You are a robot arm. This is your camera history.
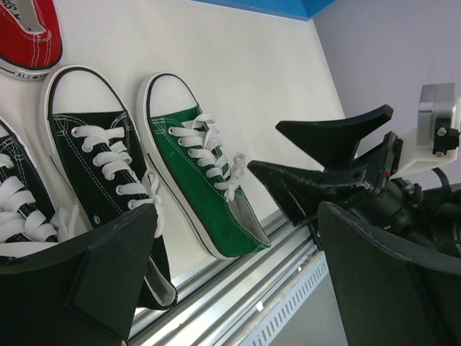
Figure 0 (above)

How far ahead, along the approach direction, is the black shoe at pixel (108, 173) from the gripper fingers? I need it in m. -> approx. 0.076 metres
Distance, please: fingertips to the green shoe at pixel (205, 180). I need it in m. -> approx. 0.195 metres
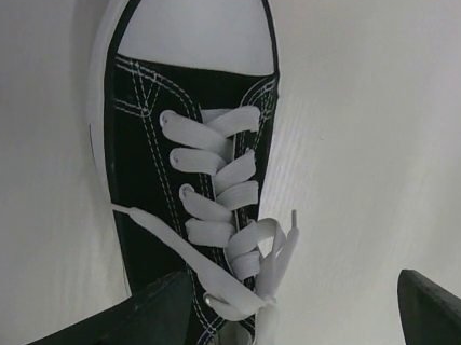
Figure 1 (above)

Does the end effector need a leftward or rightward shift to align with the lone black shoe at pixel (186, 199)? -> left
